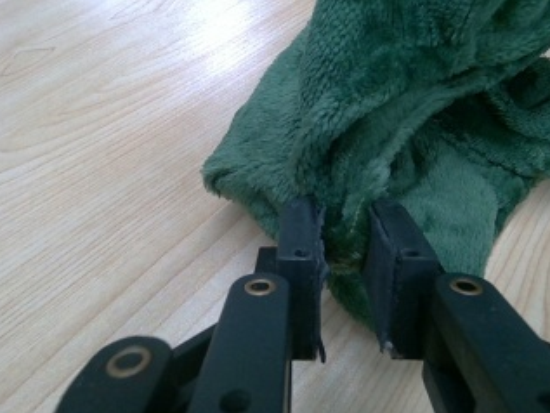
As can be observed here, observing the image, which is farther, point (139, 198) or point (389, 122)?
point (139, 198)

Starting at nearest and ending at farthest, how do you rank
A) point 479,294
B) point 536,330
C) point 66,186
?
point 479,294 → point 536,330 → point 66,186

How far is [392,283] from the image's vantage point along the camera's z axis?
0.075 metres

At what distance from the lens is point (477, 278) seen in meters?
0.070

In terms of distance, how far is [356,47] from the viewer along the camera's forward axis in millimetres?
91

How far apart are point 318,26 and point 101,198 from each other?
125 millimetres

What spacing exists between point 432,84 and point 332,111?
29 millimetres

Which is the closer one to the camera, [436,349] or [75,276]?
[436,349]

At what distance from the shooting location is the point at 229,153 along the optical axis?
0.381 feet

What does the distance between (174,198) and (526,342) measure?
5.67 inches

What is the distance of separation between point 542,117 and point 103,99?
0.669 ft

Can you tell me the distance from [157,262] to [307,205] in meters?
0.086

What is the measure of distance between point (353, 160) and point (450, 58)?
36 mm

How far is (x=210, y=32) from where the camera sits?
225 millimetres

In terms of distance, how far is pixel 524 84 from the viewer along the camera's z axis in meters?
0.146

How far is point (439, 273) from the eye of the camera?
0.242 ft

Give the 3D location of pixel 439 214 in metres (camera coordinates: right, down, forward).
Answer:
(0.048, 0.002, 0.107)

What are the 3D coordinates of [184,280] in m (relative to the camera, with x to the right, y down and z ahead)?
(-0.035, 0.029, 0.150)

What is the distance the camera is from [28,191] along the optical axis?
6.95 inches

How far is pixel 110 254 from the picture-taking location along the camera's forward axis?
158 mm

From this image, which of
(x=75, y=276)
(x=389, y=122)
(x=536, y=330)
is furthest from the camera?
(x=75, y=276)

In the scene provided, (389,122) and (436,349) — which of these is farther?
(389,122)

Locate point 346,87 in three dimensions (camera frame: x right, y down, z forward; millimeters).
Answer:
(18, -29, 92)
